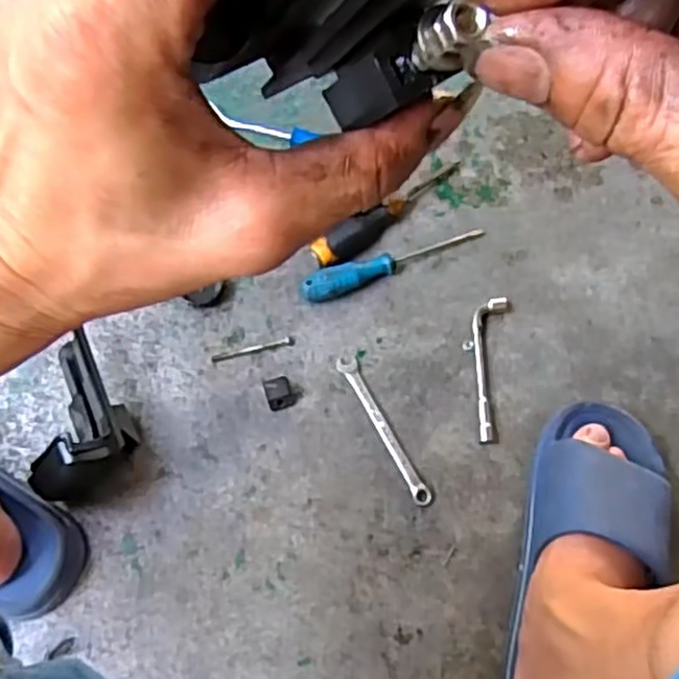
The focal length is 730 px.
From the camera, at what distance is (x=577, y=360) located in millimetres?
705

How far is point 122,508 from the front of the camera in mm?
660

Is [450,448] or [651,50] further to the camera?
[450,448]

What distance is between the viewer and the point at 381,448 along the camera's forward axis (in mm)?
672

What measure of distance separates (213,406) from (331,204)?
532 mm

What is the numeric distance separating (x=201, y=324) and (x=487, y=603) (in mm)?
365

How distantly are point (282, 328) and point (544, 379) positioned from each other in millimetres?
257

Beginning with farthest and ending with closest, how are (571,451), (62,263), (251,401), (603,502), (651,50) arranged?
(251,401) → (571,451) → (603,502) → (62,263) → (651,50)

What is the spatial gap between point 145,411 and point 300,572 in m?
0.204

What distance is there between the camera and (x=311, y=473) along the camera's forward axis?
2.190ft

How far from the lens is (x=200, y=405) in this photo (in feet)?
2.271

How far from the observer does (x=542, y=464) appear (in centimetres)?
64.7

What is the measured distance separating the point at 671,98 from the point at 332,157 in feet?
0.256

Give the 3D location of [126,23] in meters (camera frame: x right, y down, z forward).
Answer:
(-0.040, -0.060, 0.139)

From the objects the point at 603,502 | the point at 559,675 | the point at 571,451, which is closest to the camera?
the point at 559,675

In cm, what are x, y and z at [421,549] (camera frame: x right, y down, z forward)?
(7.2, 18.3, 64.3)

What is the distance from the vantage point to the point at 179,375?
702 mm

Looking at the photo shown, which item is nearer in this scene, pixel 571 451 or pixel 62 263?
pixel 62 263

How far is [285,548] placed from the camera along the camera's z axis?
64.3 centimetres

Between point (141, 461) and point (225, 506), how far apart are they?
0.087 m

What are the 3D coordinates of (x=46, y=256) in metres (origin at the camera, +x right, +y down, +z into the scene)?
(-0.070, -0.020, 0.178)

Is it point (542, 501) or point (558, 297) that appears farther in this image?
point (558, 297)

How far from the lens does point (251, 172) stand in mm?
172
